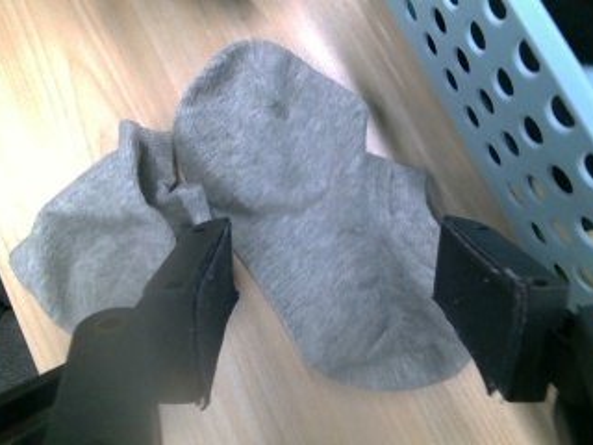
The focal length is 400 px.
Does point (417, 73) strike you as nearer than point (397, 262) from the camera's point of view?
No

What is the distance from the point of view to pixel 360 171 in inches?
6.29

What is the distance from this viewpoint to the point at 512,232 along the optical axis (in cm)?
15.4

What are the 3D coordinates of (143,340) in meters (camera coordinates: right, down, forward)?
(-0.024, 0.019, 0.064)

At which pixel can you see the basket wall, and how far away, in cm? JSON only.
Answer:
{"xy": [538, 121], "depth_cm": 10.0}

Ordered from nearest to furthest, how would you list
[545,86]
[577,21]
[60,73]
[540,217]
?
[545,86] < [540,217] < [577,21] < [60,73]

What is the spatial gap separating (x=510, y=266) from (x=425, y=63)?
10.9 cm

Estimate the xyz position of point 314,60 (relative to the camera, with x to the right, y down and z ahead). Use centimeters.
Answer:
(0.8, -6.8, 16.9)

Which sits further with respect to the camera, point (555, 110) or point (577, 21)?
point (577, 21)

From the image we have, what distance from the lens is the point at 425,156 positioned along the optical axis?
161mm

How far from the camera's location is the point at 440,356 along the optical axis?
145 mm

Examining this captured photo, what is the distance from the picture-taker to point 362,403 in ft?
0.520

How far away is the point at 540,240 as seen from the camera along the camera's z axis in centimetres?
13.5

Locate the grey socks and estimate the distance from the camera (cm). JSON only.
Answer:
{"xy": [297, 214], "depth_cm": 16.3}

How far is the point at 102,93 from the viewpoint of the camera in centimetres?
18.0

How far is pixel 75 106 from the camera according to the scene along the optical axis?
7.13 inches

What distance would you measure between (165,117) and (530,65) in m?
0.139

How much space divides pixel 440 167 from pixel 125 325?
0.435ft
